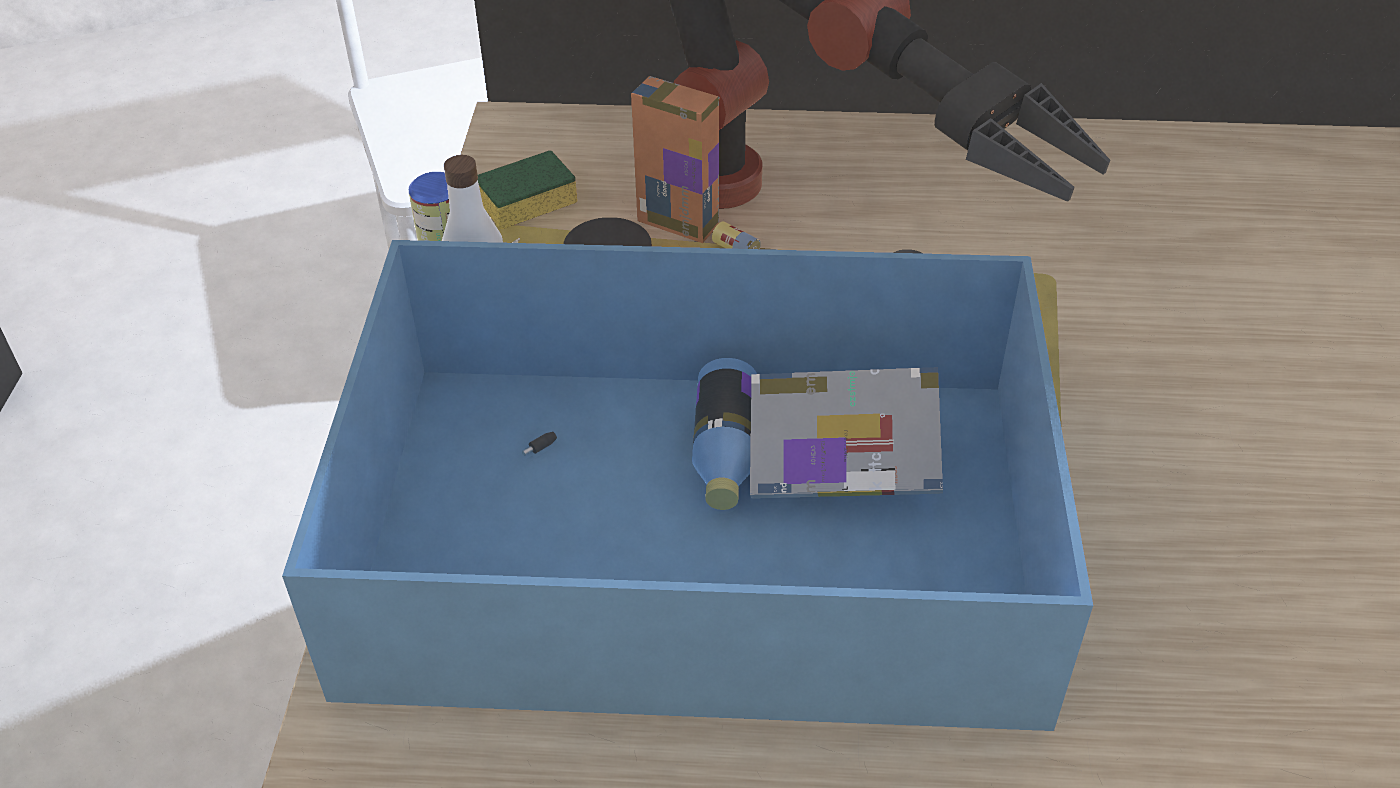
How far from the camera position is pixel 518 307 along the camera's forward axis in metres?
1.38

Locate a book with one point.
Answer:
(845, 433)

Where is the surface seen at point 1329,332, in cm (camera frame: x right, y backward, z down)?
(66.3, -148.5, -6.5)

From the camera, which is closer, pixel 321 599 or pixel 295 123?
pixel 321 599

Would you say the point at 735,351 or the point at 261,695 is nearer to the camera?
the point at 735,351

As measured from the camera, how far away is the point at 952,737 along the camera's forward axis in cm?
114.6

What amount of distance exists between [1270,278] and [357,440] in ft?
3.26

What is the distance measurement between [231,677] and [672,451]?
1.23 m

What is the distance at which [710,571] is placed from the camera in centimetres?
126.3

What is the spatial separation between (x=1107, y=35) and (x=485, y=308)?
3.014ft

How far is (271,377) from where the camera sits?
2770 millimetres

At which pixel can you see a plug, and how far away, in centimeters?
(540, 443), 136.1 centimeters

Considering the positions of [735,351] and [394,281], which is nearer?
[394,281]

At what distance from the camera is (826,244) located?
5.237ft

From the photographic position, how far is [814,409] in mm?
1302

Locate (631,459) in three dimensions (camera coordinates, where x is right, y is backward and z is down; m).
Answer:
(-0.066, -1.360, 0.063)

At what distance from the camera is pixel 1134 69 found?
1828mm

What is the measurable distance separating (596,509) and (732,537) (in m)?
0.13

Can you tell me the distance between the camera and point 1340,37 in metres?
1.78
